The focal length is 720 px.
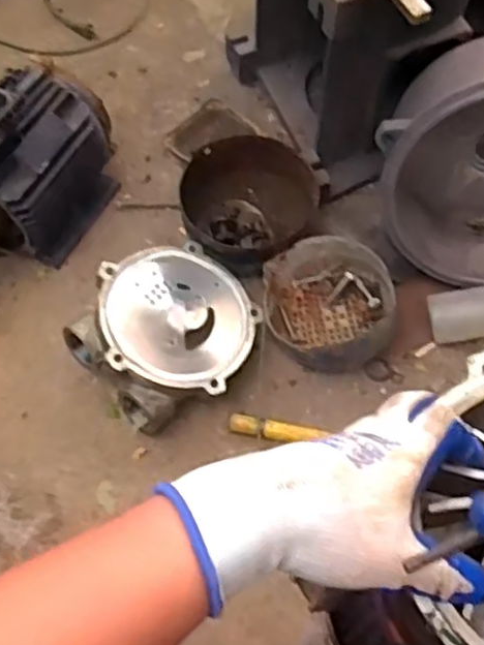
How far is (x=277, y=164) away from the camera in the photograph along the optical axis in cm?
103.1

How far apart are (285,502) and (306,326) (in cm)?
61.8

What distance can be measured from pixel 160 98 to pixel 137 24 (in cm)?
19.1

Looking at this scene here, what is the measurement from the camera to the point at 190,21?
1272 mm

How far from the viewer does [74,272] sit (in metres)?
1.019

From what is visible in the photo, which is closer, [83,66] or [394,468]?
[394,468]

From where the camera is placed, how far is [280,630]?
805 mm

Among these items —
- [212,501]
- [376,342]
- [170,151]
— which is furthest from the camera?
[170,151]

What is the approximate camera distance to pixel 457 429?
41.9cm

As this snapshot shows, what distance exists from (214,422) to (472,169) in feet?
1.655

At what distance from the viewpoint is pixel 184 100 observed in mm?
1180

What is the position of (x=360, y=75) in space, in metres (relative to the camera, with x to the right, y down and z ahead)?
(0.164, -0.342, 0.981)

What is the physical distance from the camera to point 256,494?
362mm

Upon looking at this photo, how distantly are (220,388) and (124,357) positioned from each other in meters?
0.122

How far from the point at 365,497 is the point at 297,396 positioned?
1.887ft

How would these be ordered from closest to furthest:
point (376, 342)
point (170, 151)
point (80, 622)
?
point (80, 622), point (376, 342), point (170, 151)

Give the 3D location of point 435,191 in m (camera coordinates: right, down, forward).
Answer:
(0.282, -0.191, 1.035)

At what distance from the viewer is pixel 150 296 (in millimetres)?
906

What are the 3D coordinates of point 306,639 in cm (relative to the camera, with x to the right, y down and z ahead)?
(7.0, 34.4, 79.2)

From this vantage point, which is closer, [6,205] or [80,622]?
[80,622]

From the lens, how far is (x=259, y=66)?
3.870 ft

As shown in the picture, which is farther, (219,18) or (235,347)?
(219,18)

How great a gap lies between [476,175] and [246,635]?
675 mm
